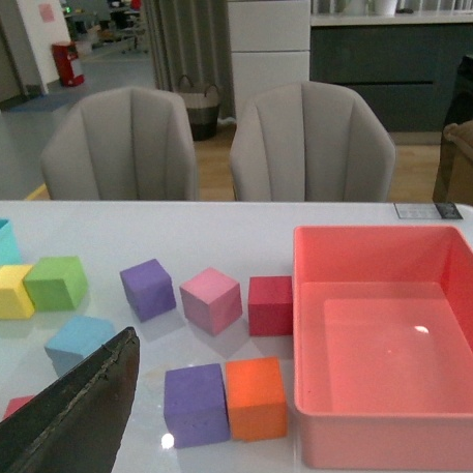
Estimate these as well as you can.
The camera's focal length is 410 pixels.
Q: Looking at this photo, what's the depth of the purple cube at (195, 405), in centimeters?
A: Approximately 41.8 centimeters
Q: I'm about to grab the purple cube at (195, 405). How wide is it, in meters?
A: Approximately 0.062 meters
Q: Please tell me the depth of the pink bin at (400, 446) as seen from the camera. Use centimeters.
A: Approximately 38.7 centimeters
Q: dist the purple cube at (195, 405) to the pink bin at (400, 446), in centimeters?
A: Approximately 20.4 centimeters
